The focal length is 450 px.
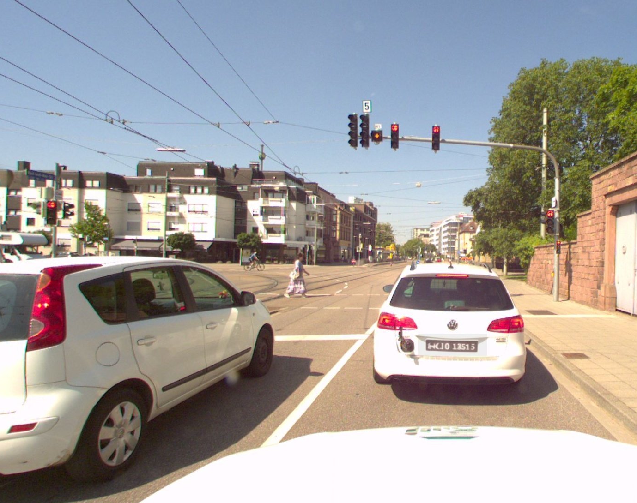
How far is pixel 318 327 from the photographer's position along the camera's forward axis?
32.0 ft

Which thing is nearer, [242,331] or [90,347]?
[90,347]

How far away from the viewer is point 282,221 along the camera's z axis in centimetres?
7400

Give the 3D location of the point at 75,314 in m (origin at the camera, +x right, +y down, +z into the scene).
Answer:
(-1.52, 0.41, 3.48)

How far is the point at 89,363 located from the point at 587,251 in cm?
1313

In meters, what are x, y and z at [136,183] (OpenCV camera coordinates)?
(-25.16, -9.80, 75.48)

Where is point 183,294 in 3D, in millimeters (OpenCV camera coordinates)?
(-1176, 402, 4661)

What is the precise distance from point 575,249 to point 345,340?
9.98 meters

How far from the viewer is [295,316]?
11.9 metres

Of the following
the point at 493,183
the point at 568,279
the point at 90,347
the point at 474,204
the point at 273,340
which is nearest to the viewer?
the point at 90,347

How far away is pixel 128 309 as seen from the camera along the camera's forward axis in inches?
173

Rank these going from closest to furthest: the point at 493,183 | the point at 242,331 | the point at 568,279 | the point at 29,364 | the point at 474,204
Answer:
1. the point at 29,364
2. the point at 242,331
3. the point at 568,279
4. the point at 493,183
5. the point at 474,204

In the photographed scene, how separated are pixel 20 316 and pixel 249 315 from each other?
2.64 meters

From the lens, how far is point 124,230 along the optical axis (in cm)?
7584

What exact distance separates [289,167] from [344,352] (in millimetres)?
14587

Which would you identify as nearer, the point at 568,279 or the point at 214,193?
the point at 568,279

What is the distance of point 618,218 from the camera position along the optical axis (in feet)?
34.6

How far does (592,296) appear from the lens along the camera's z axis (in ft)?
38.4

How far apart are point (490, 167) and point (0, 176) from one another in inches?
2854

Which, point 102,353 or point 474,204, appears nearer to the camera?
point 102,353

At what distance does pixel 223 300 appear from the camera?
5.41 metres

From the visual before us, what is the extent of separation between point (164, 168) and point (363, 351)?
75436 mm

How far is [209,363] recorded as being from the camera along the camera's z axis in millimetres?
4693
